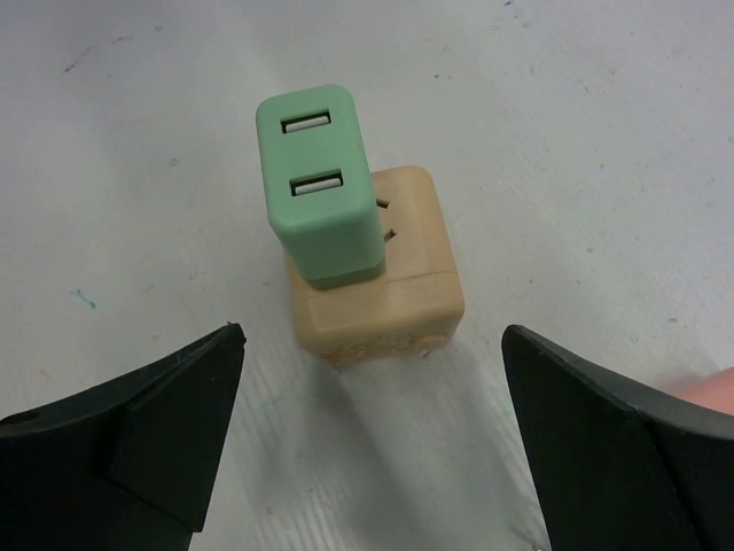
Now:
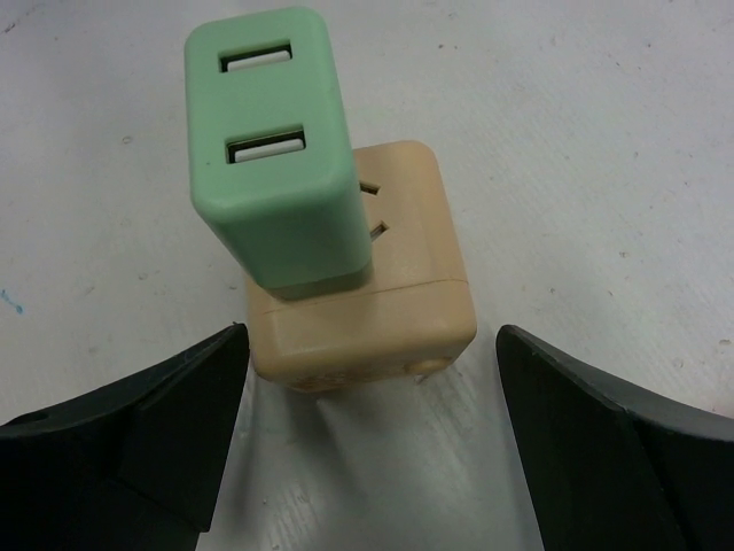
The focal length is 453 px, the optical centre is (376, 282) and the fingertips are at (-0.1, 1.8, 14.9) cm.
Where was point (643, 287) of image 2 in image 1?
[606, 277]
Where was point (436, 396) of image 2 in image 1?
[437, 368]
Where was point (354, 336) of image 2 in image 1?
[372, 315]
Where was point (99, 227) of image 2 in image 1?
[154, 236]
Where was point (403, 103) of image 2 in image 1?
[405, 127]
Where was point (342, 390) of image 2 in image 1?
[360, 364]
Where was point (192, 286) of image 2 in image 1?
[233, 282]
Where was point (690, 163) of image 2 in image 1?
[647, 173]
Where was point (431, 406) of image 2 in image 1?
[433, 376]
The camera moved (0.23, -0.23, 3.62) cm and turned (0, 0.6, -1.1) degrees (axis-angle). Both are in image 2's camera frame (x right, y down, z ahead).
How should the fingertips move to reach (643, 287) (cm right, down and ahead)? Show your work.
Match in image 1: (606, 277)
Lens distortion: small
With the camera's turn undone = (606, 277) rotated by (0, -0.6, 1.1) degrees = (600, 281)
Parallax in x = 600 − 643 = -43 px
Pixels from centre = 600 − 376 = 224 px
Depth = (focal length × move right − pixels from centre × move ahead) ÷ parallax = (453 × 0.23 − 224 × 3.62) ÷ (-43) = (104.19 − 810.88) ÷ (-43) = -706.69 ÷ (-43) = 16.4 cm
Right of the camera = (x − centre x) × depth ÷ focal length = (643 − 376) × 16.4 ÷ 453 = 9.7 cm
Down from the camera = (y − centre y) × depth ÷ focal length = (287 − 282) × 16.4 ÷ 453 = 0.2 cm
Offset = (right, down, depth) − fingertips = (9.7, 0.2, 16.4) − (-0.1, 1.8, 14.9) = (9.8, -1.6, 1.5) cm
If I closed now, would that point be between the fingertips? no
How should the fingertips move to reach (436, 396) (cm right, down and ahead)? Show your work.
Match in image 1: (437, 368)
Lens distortion: small
With the camera's turn undone = (437, 368) rotated by (0, -0.6, 1.1) degrees = (431, 369)
Parallax in y = 369 − 396 = -27 px
Pixels from centre = 369 − 282 = 87 px
Depth = (focal length × move down − pixels from centre × move ahead) ÷ parallax = (453 × (-0.23) − 87 × 3.62) ÷ (-27) = (-104.19 − 314.94) ÷ (-27) = -419.13 ÷ (-27) = 15.5 cm
Right of the camera = (x − centre x) × depth ÷ focal length = (436 − 376) × 15.5 ÷ 453 = 2.1 cm
Down from the camera = (y − centre y) × depth ÷ focal length = (396 − 282) × 15.5 ÷ 453 = 3.9 cm
Offset = (right, down, depth) − fingertips = (2.1, 3.9, 15.5) − (-0.1, 1.8, 14.9) = (2.2, 2.1, 0.6) cm
If I closed now, would that point be between the fingertips? maybe
